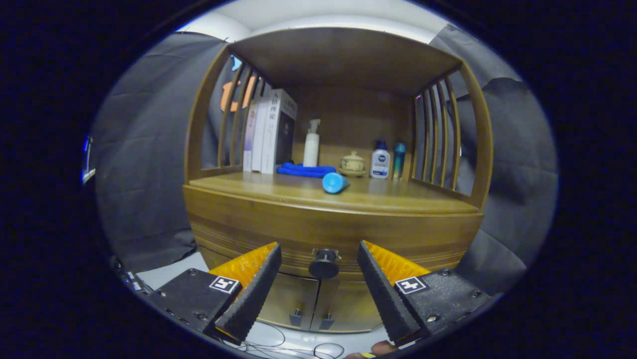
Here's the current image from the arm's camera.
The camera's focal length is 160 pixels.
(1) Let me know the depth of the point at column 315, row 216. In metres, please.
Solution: 0.192m
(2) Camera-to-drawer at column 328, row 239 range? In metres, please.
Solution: 0.196m
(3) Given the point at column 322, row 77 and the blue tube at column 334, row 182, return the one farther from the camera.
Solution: The point at column 322, row 77
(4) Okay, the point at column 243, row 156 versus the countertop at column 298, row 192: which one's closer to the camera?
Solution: The countertop at column 298, row 192
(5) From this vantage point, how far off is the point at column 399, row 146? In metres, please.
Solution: 0.476m
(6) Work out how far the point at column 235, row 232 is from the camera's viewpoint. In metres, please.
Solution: 0.211m
